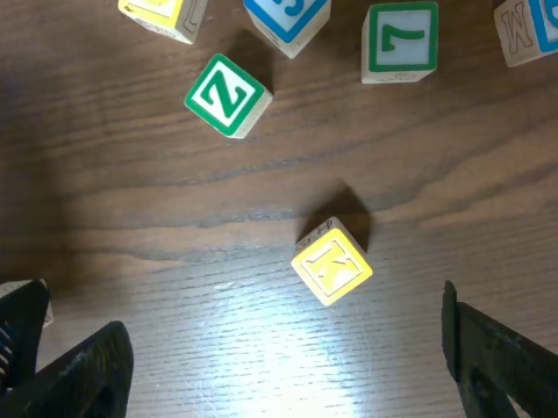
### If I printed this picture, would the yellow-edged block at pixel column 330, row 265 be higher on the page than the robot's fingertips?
Yep.

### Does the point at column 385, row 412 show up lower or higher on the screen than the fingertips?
Lower.

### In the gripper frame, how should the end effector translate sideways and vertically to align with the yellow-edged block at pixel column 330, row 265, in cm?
right: 2.6, down: 3.2

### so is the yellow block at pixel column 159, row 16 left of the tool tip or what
Yep.

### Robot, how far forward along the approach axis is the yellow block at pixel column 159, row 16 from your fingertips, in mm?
126

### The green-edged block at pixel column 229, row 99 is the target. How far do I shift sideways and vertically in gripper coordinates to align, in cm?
left: 2.3, up: 4.4

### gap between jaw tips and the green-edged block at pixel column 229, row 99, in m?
0.123

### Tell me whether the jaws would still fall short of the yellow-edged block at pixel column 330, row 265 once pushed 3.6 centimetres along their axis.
Yep.

